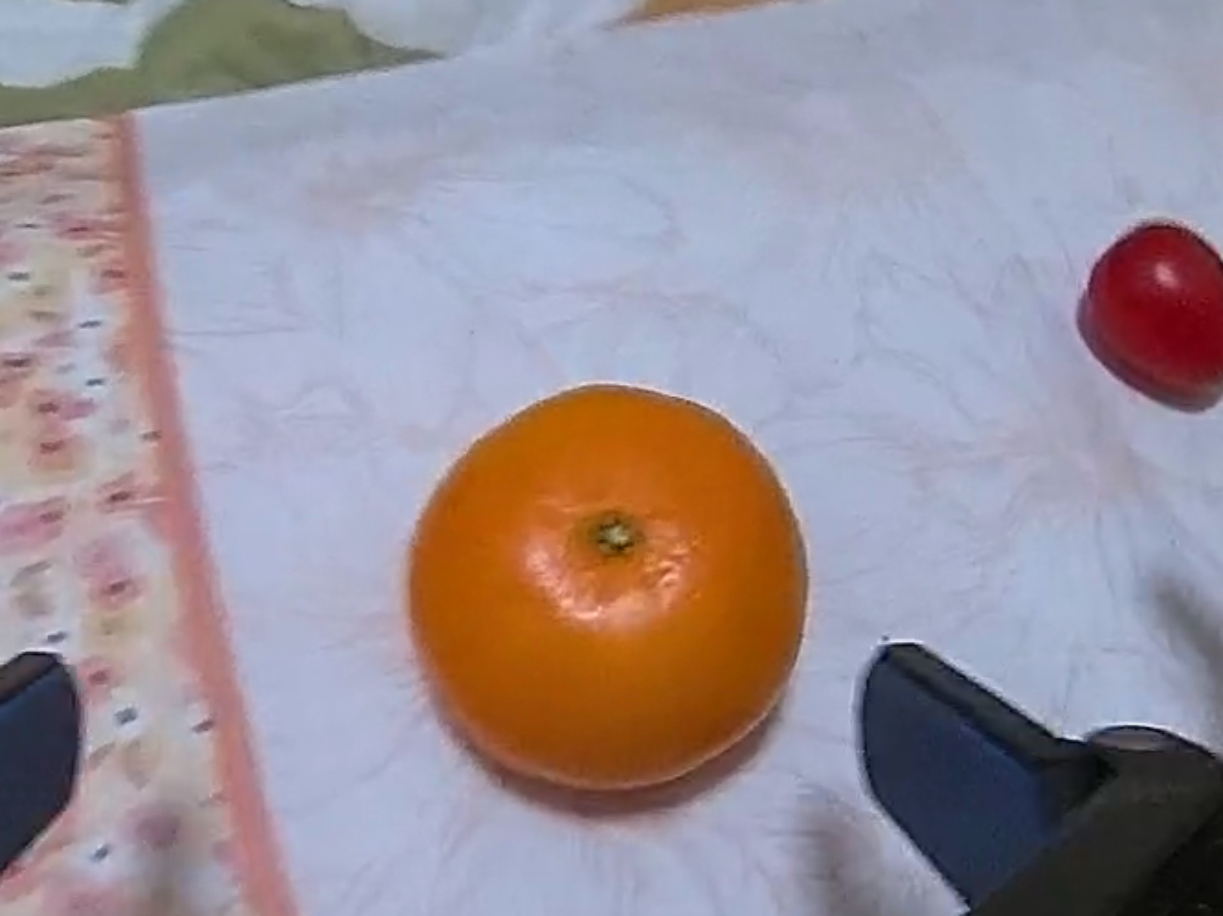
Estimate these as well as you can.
- If the red fruit near (1163,316) were pushed directly toward the centre of the photo, which way would it move in the image, right or left?
= left
- If the red fruit near (1163,316) were pushed sideways toward the image's nearest edge, would it go left or right?
= right
